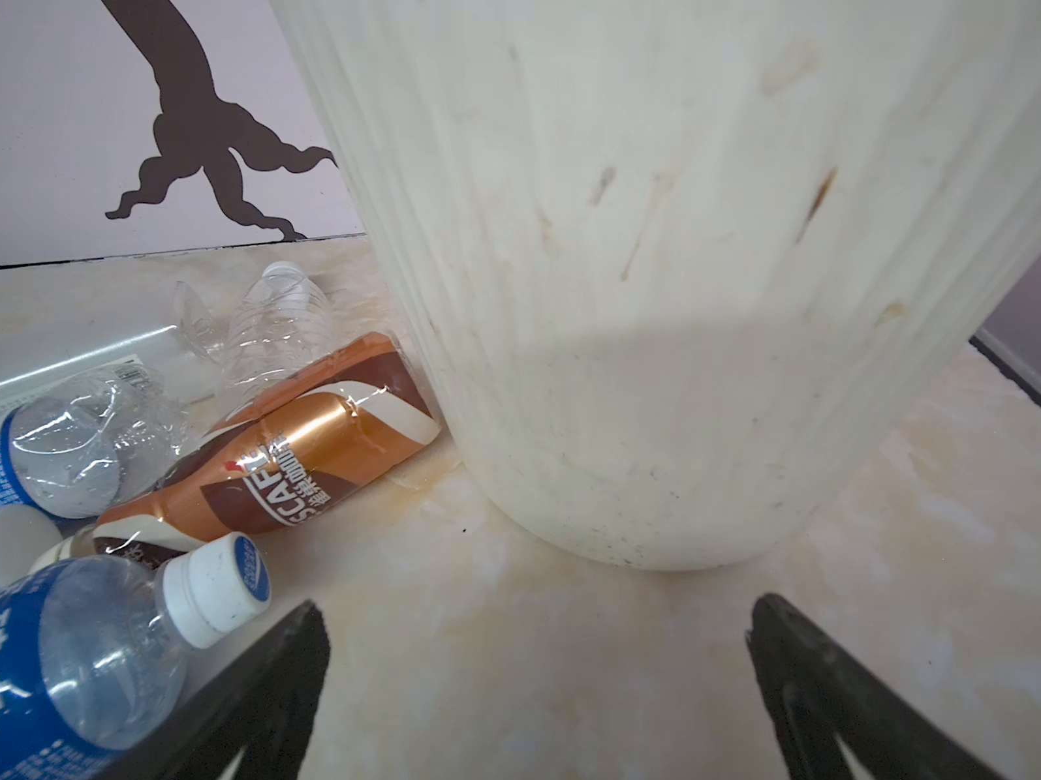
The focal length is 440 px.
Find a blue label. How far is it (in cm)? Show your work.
Location: (252, 569)
Endpoints: (240, 535), (264, 601)
Span in pixels = √((264 − 240)² + (601 − 535)²) = 70 px
True span ≈ 2.4 cm
Distance = focal length × true span ÷ span in pixels = 440 × 2.4 ÷ 70 = 15.1 cm
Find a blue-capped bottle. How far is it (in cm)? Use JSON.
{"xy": [57, 666], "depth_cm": 12.1}
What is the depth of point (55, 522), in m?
0.20
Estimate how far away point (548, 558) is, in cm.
18.9
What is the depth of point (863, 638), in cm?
15.9
